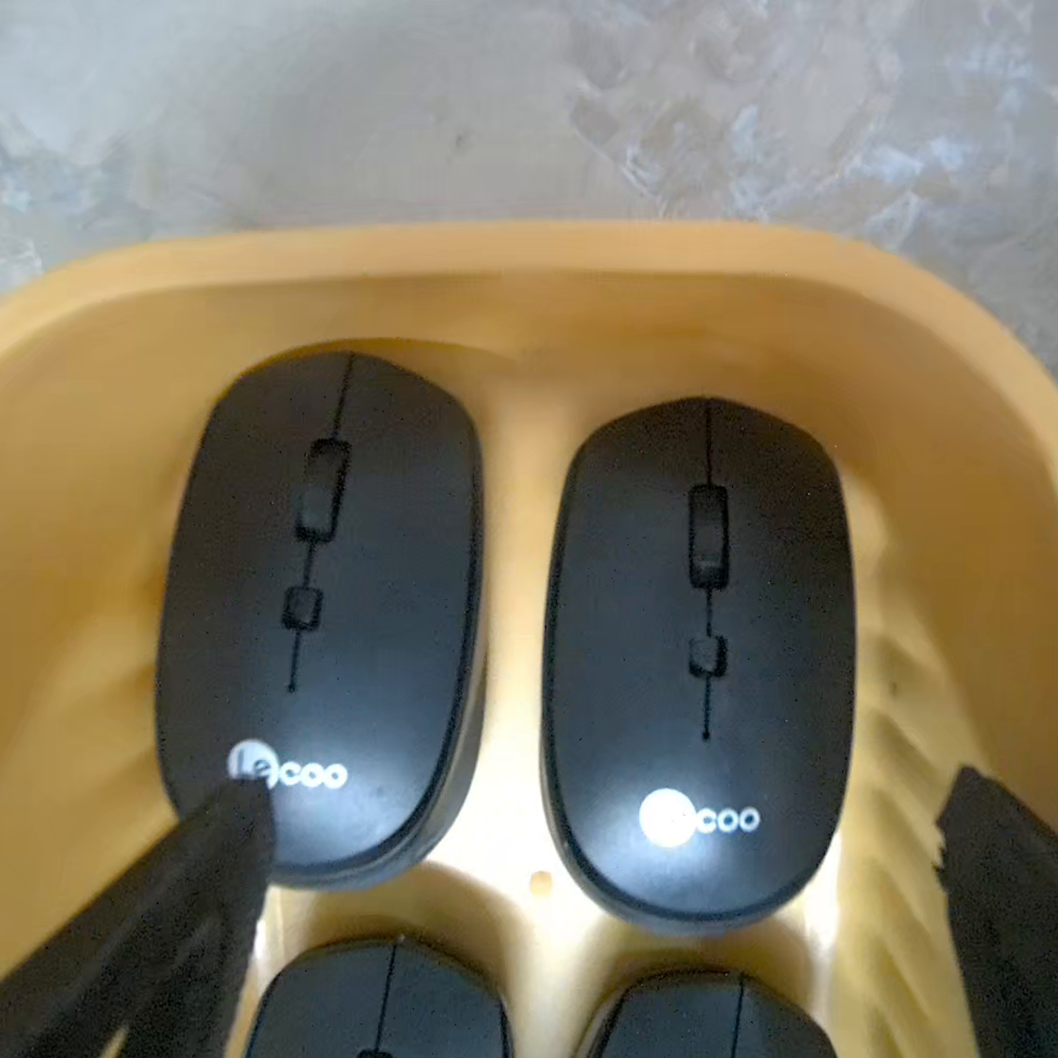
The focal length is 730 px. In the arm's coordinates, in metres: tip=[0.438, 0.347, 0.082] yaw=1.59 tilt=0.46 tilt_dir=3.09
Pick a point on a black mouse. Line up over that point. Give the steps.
Black mouse: pixel (702, 618)
Going straight down, the gripper lands at: (604, 740)
Gap right in the picture ≈ 0.017 m
Gap up in the picture ≈ 0.020 m
Picture right, in the arm's axes = (cos(yaw), sin(yaw)) = (cos(1.59), sin(1.59)) = (-0.019, 1.000)
Picture up, in the arm's axes = (-sin(yaw), cos(yaw)) = (-1.000, -0.019)
Move = gap right × picture right + gap up × picture up = 0.017 × (-0.019, 1.000) + 0.020 × (-1.000, -0.019) = (-0.020, 0.017) m
Target = tip + move = (0.438, 0.347) + (-0.020, 0.017) = (0.418, 0.364) m
Distance to move = √((-0.020)² + 0.017²) = 0.026 m
Lined up before the move (within 0.02 m)? 0.026 ≥ 0.02, so no
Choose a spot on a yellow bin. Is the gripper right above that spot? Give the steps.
Yellow bin: pixel (69, 537)
Going straight down, the gripper lands at: (604, 740)
Gap right in the picture ≈ -0.092 m
Gap up in the picture ≈ 0.032 m
Picture right, in the arm's axes = (cos(yaw), sin(yaw)) = (cos(1.59), sin(1.59)) = (-0.019, 1.000)
Picture up, in the arm's axes = (-sin(yaw), cos(yaw)) = (-1.000, -0.019)
Move = gap right × picture right + gap up × picture up = -0.092 × (-0.019, 1.000) + 0.032 × (-1.000, -0.019) = (-0.030, -0.093) m
Target = tip + move = (0.438, 0.347) + (-0.030, -0.093) = (0.408, 0.254) m
Distance to move = √((-0.030)² + (-0.093)²) = 0.098 m
Lined up (within 0.02 m)? 0.098 ≥ 0.02, so no
